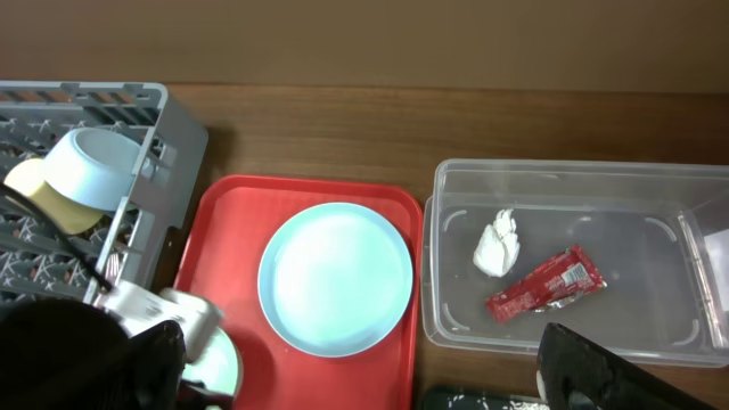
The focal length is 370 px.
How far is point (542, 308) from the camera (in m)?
0.410
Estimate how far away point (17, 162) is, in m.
0.561
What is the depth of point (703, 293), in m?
0.406
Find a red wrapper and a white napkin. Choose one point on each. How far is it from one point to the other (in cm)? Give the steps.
Red wrapper: pixel (546, 286), depth ≈ 41.2 cm
White napkin: pixel (498, 244), depth ≈ 41.6 cm
Offset in the image plane ≈ 7.0 cm
Depth offset = 41.6 - 41.2 = 0.4 cm
Distance = sqrt(offset in the image plane^2 + depth offset^2) = sqrt(7.0^2 + 0.4^2) = 7.0 cm
